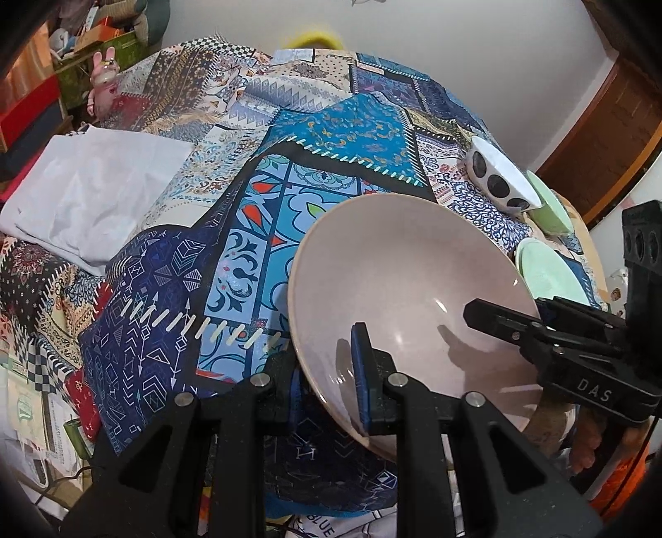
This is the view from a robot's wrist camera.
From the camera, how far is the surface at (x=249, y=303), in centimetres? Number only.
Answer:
13.1
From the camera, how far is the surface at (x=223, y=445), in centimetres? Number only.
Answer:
4.7
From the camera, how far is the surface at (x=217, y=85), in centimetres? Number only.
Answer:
49.6
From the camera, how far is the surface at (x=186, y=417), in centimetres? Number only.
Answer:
5.5
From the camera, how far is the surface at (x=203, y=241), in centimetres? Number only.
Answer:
14.7
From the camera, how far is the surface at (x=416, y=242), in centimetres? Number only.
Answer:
15.4
